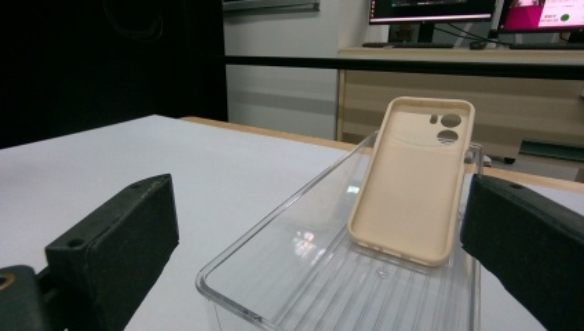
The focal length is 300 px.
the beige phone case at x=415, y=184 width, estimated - 78 mm
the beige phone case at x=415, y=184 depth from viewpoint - 260 mm
